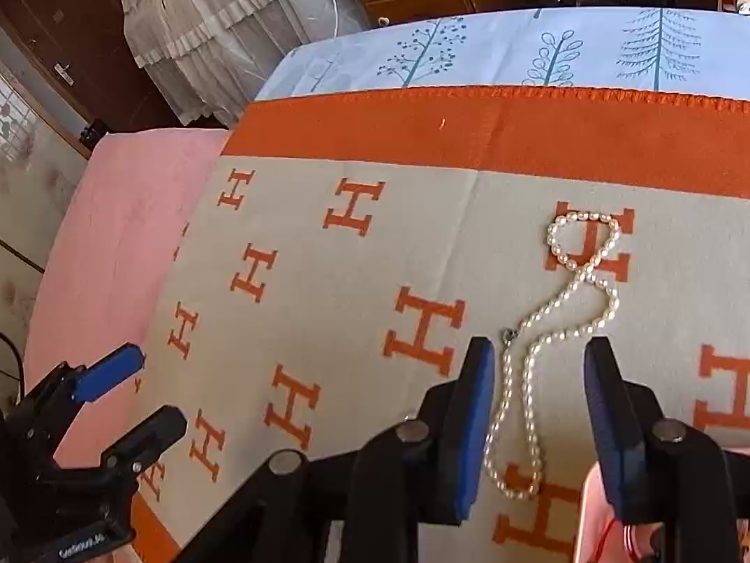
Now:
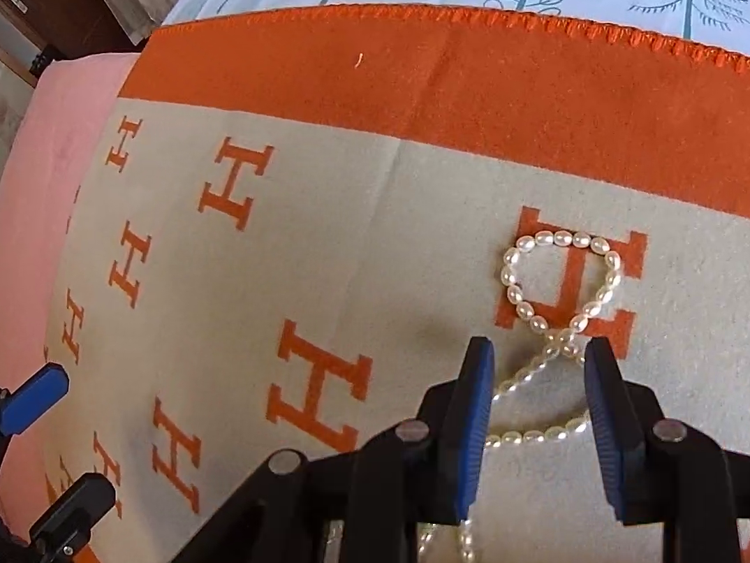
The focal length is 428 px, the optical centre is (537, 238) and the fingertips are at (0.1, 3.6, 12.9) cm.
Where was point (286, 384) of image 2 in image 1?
[401, 328]
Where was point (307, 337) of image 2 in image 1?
[418, 294]
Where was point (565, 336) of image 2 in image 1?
[587, 269]
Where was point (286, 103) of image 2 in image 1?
[389, 153]
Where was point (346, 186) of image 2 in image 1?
[442, 201]
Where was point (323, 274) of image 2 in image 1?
[429, 255]
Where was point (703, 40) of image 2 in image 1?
[666, 90]
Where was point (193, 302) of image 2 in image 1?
[320, 289]
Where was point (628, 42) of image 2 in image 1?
[616, 98]
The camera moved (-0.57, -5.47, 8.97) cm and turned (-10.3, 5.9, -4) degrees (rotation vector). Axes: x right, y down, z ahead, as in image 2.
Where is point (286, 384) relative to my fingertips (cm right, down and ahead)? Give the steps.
Match in image 1: (401, 328)
Lens distortion: too large to triangulate
Depth ≈ 14.2 cm
Right of the camera ≈ -10.0 cm
Down from the camera ≈ 5.8 cm
From the fingertips = (right, down, depth) - fingertips = (-10.0, 5.8, 14.2) - (0.1, 3.6, 12.9) = (-10.1, 2.2, 1.3) cm
Would the fingertips close on that exact spot? no
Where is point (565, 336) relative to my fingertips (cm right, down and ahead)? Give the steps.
Match in image 1: (587, 269)
Lens distortion: small
Corrected for the turn = (587, 269) rotated by (10.3, -5.9, 4) degrees = (543, 194)
Shift in y = 194 - 336 = -142 px
Pixels from centre = 194 - 238 = -44 px
Depth = (focal length * move down - pixels from centre * move ahead) / shift = (428 * (-5.47) - (-44) * 8.97) / (-142) = (-2341.16 - (-394.68)) / (-142) = -1946.48 / (-142) = 13.7 cm
Right of the camera = (x - centre x) * depth / focal length = (565 - 537) * 13.7 / 428 = 0.9 cm
Down from the camera = (y - centre y) * depth / focal length = (336 - 238) * 13.7 / 428 = 3.1 cm
From the fingertips = (right, down, depth) - fingertips = (0.9, 3.1, 13.7) - (0.1, 3.6, 12.9) = (0.8, -0.5, 0.8) cm
Would the fingertips close on that exact spot? maybe
